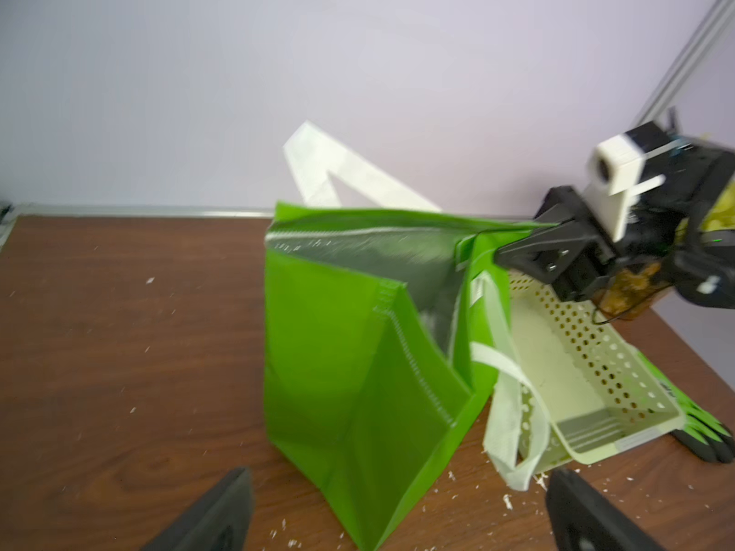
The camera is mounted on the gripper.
pixel (130, 493) depth estimate:
27.7 cm.
pixel (627, 83) depth estimate:
61.8 cm.
pixel (310, 404) depth estimate:
23.3 cm.
